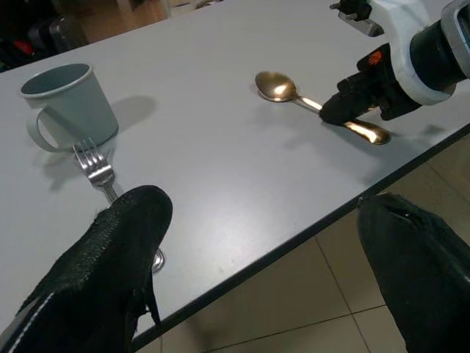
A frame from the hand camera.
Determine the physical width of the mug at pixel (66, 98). 79 millimeters
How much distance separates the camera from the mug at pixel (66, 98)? 307 millimeters
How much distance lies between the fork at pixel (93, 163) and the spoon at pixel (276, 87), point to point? 234 millimeters
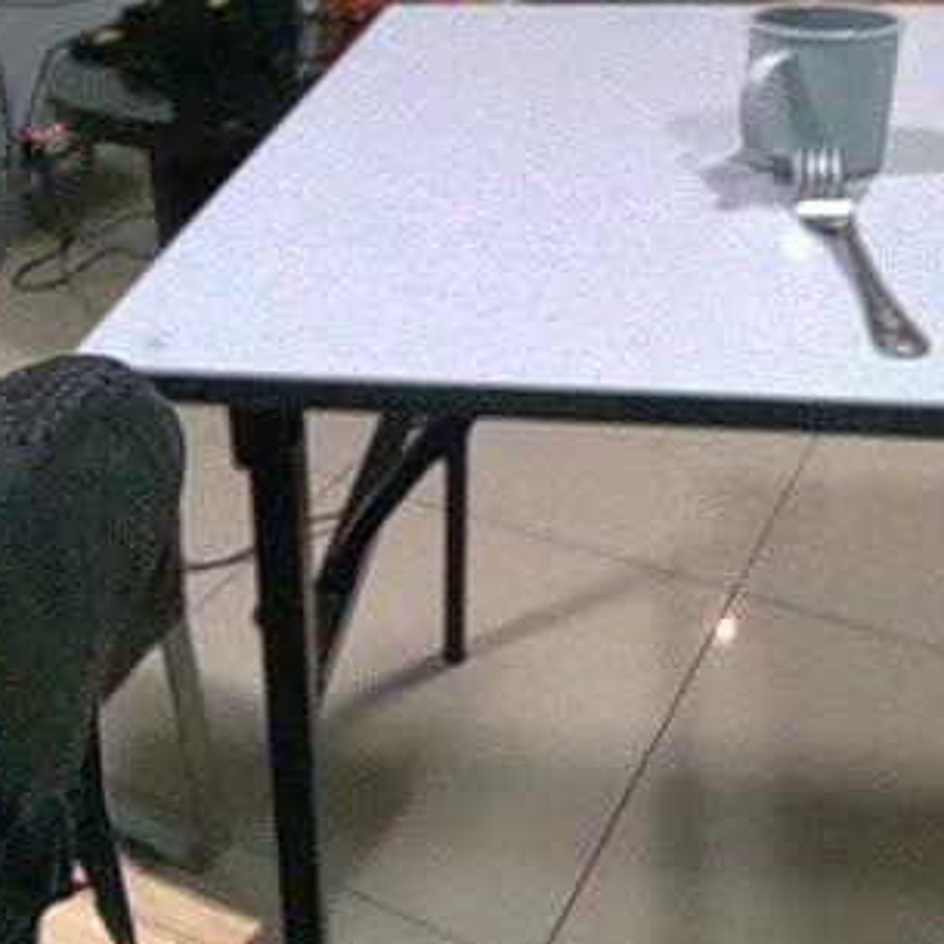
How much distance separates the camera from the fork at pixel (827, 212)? 578 millimeters
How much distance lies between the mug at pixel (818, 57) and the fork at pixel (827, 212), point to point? 78 millimeters
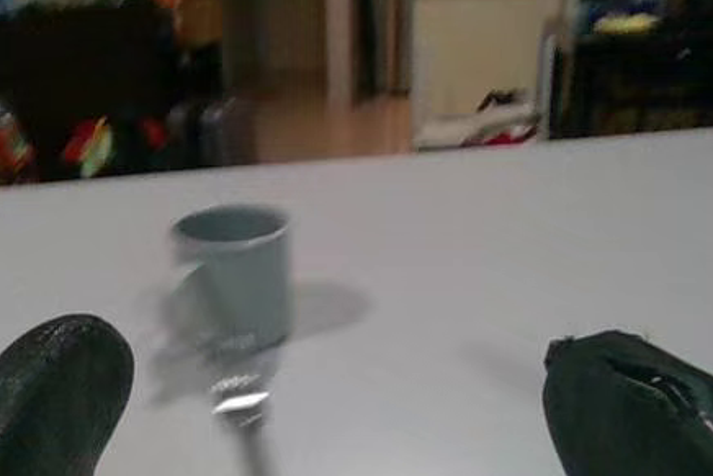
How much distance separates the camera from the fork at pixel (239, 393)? 395 millimeters
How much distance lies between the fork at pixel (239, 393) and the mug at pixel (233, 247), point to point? 86 millimeters
